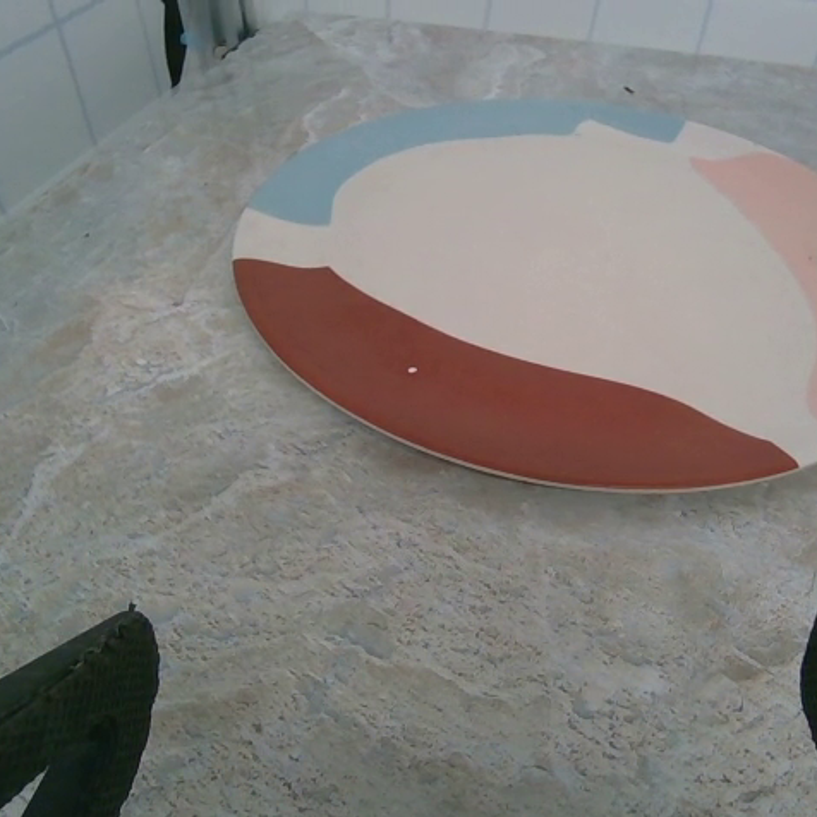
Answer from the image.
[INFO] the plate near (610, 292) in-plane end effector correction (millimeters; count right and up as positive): 47, 2
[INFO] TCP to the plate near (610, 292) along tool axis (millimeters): 161
